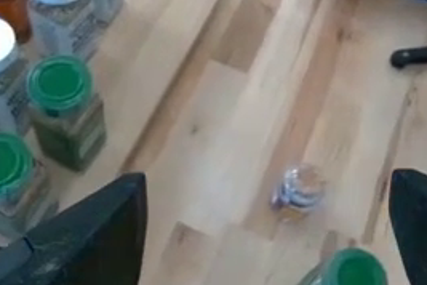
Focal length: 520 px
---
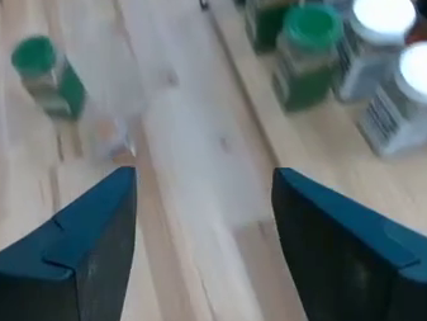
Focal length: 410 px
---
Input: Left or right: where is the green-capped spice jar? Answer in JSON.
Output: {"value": "left"}
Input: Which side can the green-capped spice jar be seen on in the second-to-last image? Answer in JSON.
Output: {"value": "left"}
